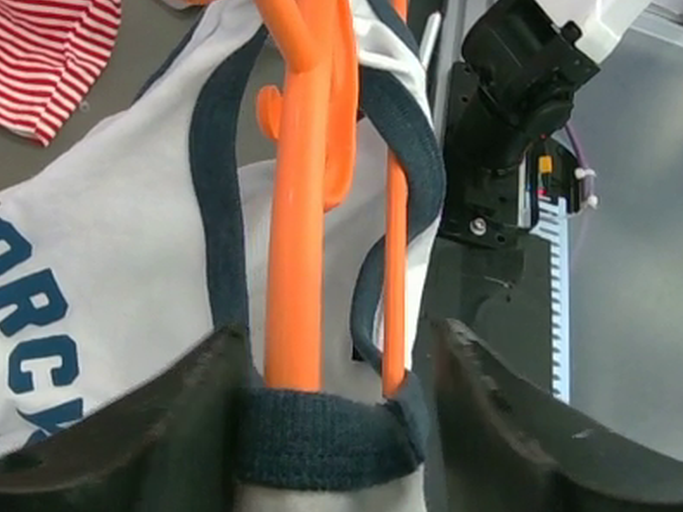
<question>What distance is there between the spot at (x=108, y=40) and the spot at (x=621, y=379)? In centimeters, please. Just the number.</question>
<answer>46.6</answer>
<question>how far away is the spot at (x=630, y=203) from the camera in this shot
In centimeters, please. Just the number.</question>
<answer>60.5</answer>
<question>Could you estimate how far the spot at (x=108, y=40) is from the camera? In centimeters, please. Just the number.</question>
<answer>51.2</answer>
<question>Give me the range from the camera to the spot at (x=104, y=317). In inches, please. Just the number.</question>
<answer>9.7</answer>
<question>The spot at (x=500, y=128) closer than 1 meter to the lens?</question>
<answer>yes</answer>
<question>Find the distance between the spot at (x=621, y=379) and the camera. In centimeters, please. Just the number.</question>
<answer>50.6</answer>
